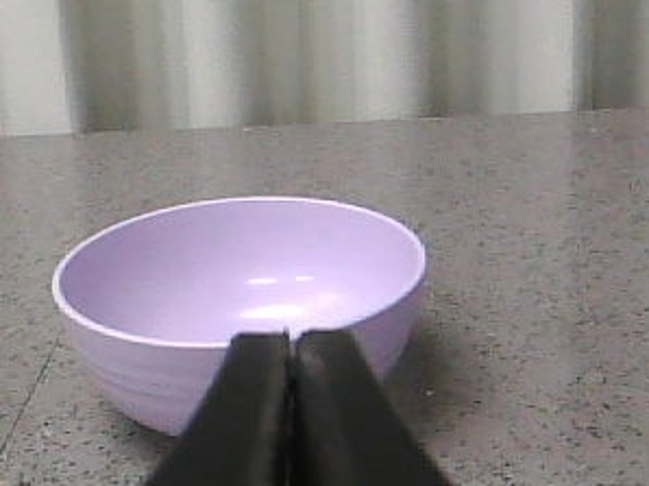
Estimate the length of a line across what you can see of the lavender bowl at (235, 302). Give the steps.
Actual size ≈ 12.6 cm
Endpoints: (75, 347), (423, 250)
Size in the image = √((423 − 75)² + (347 − 250)²) = 361 px
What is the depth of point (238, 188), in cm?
64.3
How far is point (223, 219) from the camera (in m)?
0.444
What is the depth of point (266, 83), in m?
0.796
